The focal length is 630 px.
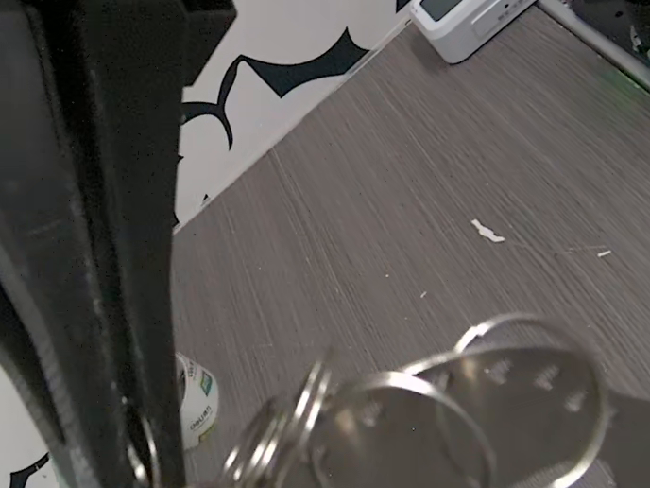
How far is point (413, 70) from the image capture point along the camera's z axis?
724 mm

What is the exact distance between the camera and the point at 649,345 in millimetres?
484

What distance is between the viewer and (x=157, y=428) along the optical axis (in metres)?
0.098

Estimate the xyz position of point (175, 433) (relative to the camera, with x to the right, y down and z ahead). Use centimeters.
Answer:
(-2.4, 2.9, 10.0)

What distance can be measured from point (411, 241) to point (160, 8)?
0.534 m

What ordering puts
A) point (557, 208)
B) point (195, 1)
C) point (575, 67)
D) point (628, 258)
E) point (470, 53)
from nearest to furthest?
point (195, 1), point (628, 258), point (557, 208), point (575, 67), point (470, 53)

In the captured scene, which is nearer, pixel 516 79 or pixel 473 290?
pixel 473 290

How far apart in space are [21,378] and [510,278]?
49.1cm

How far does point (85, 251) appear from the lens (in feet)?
0.297

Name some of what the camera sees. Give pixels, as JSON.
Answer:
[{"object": "keyring", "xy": [399, 472]}]

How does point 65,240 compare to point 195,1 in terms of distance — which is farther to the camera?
point 195,1

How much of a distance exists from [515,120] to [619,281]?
0.566ft

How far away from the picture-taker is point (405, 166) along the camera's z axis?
670mm

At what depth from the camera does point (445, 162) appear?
645 millimetres

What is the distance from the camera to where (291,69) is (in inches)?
32.20

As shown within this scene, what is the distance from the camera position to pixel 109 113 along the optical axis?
0.095 m

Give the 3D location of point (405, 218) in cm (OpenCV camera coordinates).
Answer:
(7.0, -2.3, 64.1)
